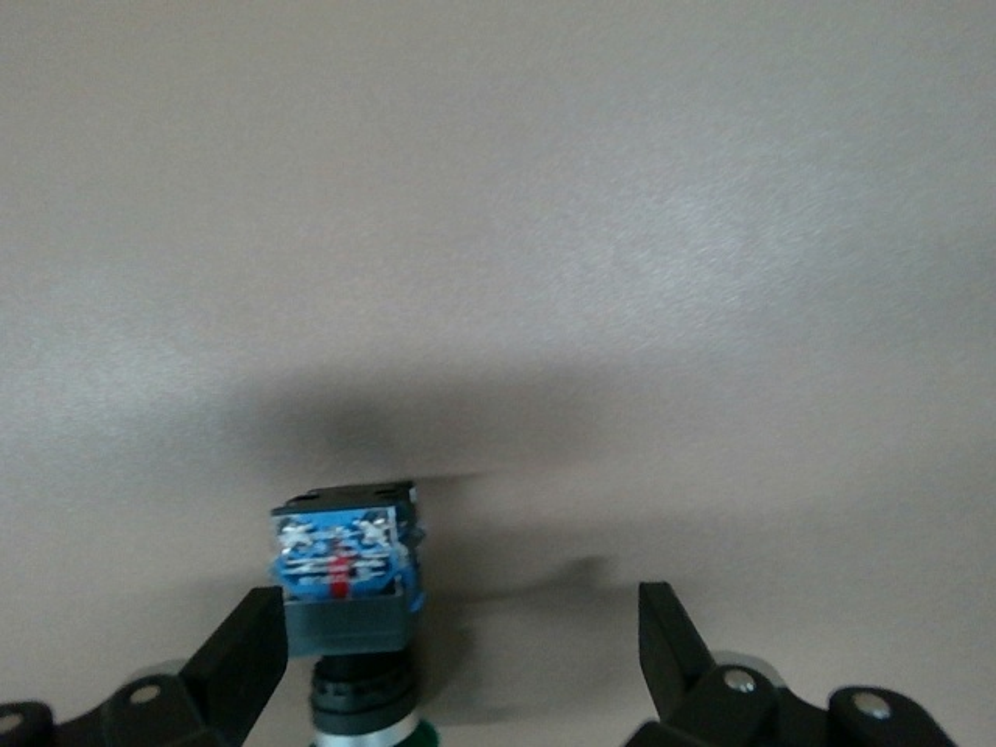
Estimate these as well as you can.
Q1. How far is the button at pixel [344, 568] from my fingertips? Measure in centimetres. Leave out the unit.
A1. 3.2

